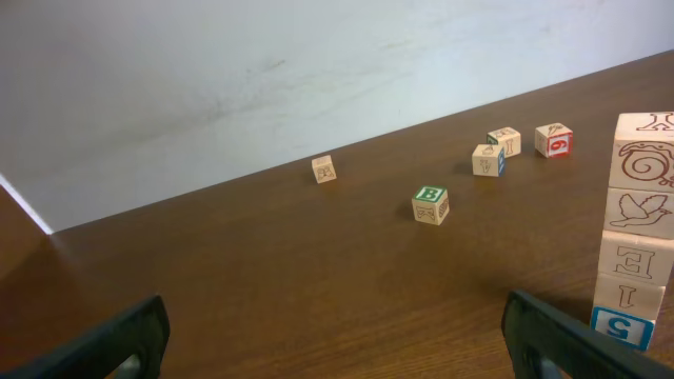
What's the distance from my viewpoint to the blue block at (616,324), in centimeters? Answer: 22.1
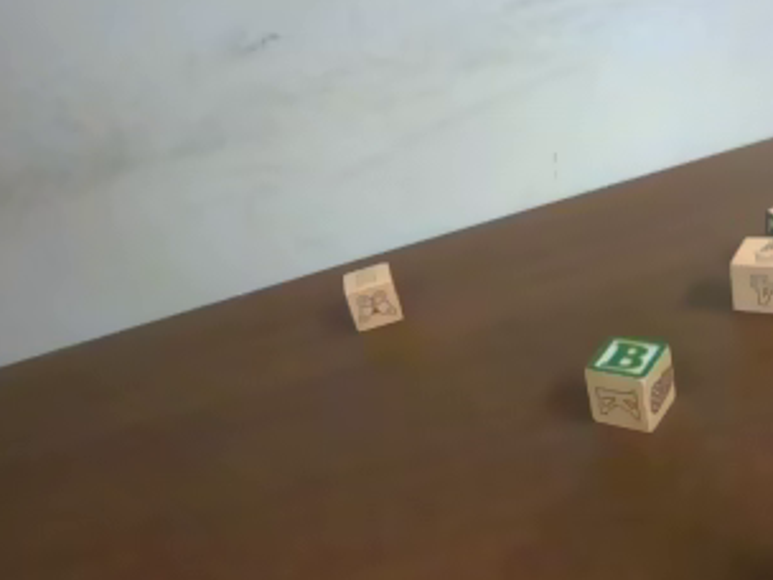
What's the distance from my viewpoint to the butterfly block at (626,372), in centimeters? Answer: 37.1
